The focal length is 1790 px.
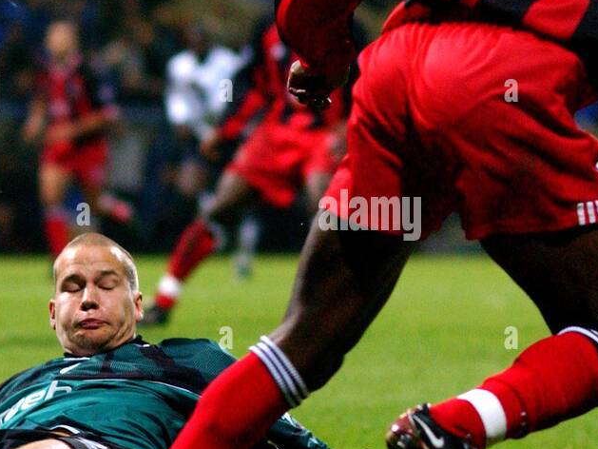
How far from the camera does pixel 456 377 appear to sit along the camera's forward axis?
9196mm

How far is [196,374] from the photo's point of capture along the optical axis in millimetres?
4718

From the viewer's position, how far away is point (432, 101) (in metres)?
3.82

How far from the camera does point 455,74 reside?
3.82 m

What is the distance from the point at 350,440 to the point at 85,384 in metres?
2.54

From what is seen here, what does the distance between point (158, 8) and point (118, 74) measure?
2.56 meters

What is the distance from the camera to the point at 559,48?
385 cm

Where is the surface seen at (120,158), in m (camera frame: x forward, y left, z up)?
(22.12, 2.19, 0.81)

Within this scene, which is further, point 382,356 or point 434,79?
point 382,356

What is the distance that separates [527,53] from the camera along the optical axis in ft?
12.6

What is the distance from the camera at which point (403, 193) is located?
155 inches

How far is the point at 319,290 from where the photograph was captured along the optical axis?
3820mm

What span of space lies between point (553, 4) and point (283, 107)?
9.36m

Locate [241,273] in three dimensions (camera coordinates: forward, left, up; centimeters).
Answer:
(1756, 57, -48)

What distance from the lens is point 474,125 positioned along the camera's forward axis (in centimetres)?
378

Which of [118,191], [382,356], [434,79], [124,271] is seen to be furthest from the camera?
[118,191]

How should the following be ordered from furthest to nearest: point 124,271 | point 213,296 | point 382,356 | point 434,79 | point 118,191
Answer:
point 118,191 > point 213,296 > point 382,356 > point 124,271 > point 434,79

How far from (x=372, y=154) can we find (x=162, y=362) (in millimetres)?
1106

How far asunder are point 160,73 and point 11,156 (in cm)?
216

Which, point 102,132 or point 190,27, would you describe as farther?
point 190,27

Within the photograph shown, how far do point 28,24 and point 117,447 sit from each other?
1878 cm

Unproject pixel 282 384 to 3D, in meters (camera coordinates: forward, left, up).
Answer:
(3.74, 0.03, -0.33)

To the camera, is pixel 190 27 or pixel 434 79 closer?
pixel 434 79
